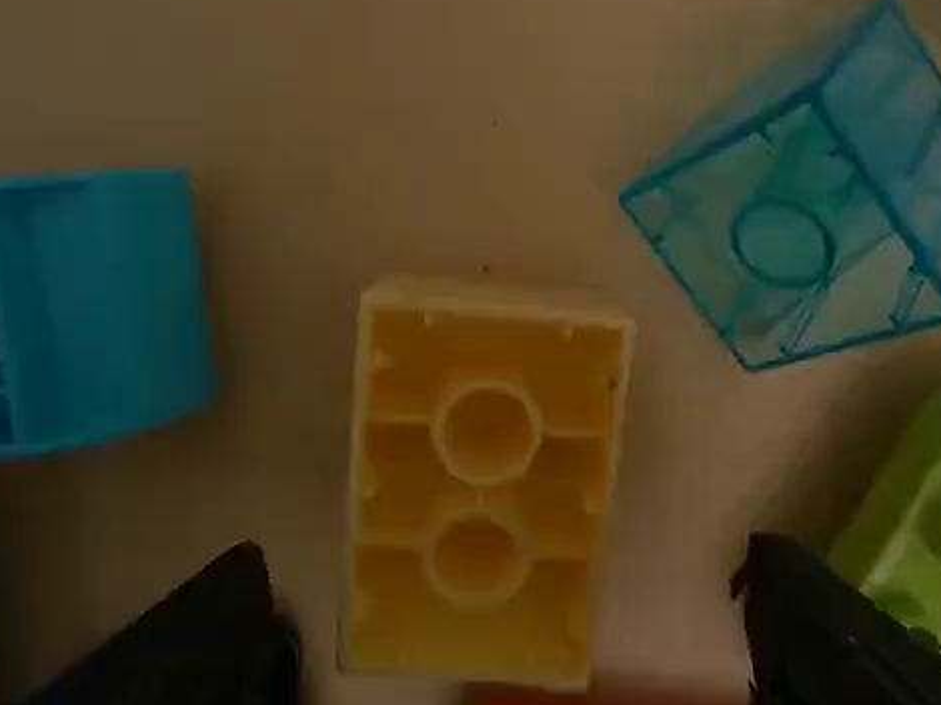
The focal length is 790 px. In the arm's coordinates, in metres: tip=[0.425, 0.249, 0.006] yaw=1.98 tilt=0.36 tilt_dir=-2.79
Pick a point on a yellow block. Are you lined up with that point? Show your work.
Yellow block: at (475, 631)
Where the gripper would land: (511, 574)
Error right in the picture ≈ -0.004 m
Error up in the picture ≈ -0.008 m
Picture right, in the arm's axes = (cos(yaw), sin(yaw)) = (cos(1.98), sin(1.98)) = (-0.398, 0.917)
Picture up, in the arm's axes = (-sin(yaw), cos(yaw)) = (-0.917, -0.398)
Move = error right × picture right + error up × picture up = -0.004 × (-0.398, 0.917) + (-0.008) × (-0.917, -0.398) = (0.009, 0.000) m
Target = tip + move = (0.425, 0.249) + (0.009, 0.000) = (0.434, 0.249) m
Distance to move = √(0.009² + 0.000²) = 0.009 m
Lined up (within 0.02 m)? 0.009 < 0.02, so yes
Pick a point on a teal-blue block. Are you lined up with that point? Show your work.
Teal-blue block: at (101, 311)
Where the gripper would land: (511, 574)
Error right in the picture ≈ -0.049 m
Error up in the picture ≈ 0.032 m
Picture right, in the arm's axes = (cos(yaw), sin(yaw)) = (cos(1.98), sin(1.98)) = (-0.398, 0.917)
Picture up, in the arm's axes = (-sin(yaw), cos(yaw)) = (-0.917, -0.398)
Move = error right × picture right + error up × picture up = -0.049 × (-0.398, 0.917) + 0.032 × (-0.917, -0.398) = (-0.010, -0.058) m
Target = tip + move = (0.425, 0.249) + (-0.010, -0.058) = (0.415, 0.191) m
Distance to move = √((-0.010)² + (-0.058)²) = 0.059 m
Lined up (within 0.02 m)? 0.059 ≥ 0.02, so no
